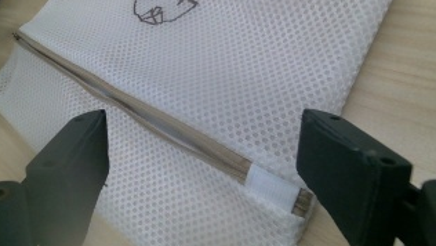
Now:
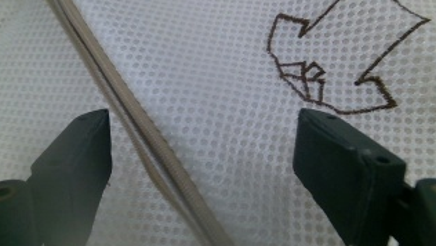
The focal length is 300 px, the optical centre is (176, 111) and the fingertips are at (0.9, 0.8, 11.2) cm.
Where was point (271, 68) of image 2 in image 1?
[136, 20]
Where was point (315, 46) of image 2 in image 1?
out of view
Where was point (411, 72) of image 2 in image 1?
out of view
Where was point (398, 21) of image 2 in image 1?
out of view
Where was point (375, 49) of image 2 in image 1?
out of view
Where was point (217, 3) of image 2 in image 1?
[107, 6]
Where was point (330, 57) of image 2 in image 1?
out of view
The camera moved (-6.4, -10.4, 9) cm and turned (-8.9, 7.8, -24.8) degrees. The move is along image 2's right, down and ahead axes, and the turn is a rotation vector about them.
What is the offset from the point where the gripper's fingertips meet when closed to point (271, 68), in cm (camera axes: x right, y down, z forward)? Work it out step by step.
Match in image 1: (136, 20)
Lens distortion: small
Corrected for the turn = (136, 20) rotated by (8.9, -7.8, 24.8) degrees = (147, -53)
Shift in x = 147 − 271 = -124 px
Pixels from centre = 147 − 176 = -29 px
Depth = (focal length × move right − pixels from centre × move ahead) / shift = (300 × (-6.4) − (-29) × 9) / (-124) = (-1920 − (-261)) / (-124) = -1659 / (-124) = 13.4 cm
Right of the camera = (x − centre x) × depth / focal length = (271 − 176) × 13.4 / 300 = 4.2 cm
Down from the camera = (y − centre y) × depth / focal length = (68 − 111) × 13.4 / 300 = -1.9 cm
From the fingertips = (right, down, depth) − fingertips = (4.2, -1.9, 13.4) − (0.9, 0.8, 11.2) = (3.3, -2.7, 2.2) cm
Between the fingers? no
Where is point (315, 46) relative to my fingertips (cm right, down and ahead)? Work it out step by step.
Match in image 1: out of view, so can't triangulate
Depth by eye ≈ 13.2 cm
Right of the camera = (x − centre x) × depth / focal length = (315 − 176) × 13.2 / 300 = 6.1 cm
Down from the camera = (y − centre y) × depth / focal length = (46 − 111) × 13.2 / 300 = -2.9 cm
From the fingertips = (right, down, depth) − fingertips = (6.1, -2.9, 13.2) − (0.9, 0.8, 11.2) = (5.2, -3.7, 2.0) cm
Between the fingers? no
